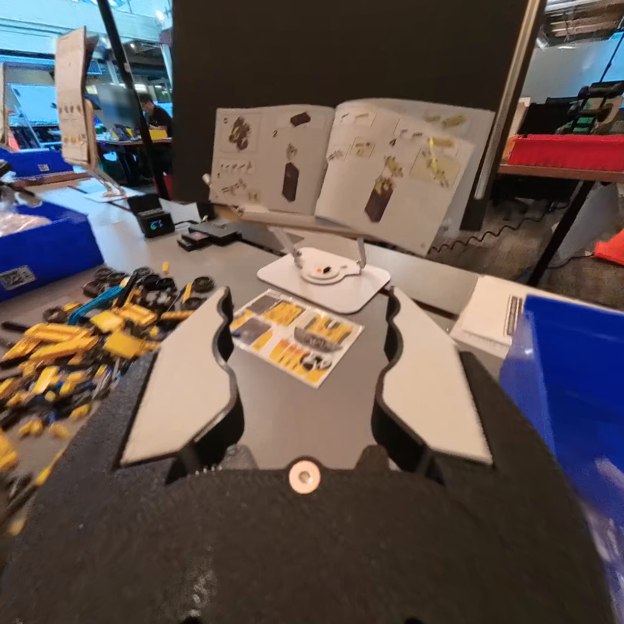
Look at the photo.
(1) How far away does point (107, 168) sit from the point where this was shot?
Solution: Measured from the camera, point (107, 168) is 13.8ft away.
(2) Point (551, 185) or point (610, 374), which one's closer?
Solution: Looking at point (610, 374) and point (551, 185), the camera sits closer to point (610, 374).
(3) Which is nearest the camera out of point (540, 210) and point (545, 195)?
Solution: Between point (540, 210) and point (545, 195), the lens is nearest to point (545, 195).
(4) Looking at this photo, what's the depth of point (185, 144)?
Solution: By my estimate, point (185, 144) is 1.4ft from the camera.
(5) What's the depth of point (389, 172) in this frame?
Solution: The distance from the camera to point (389, 172) is 0.9ft.
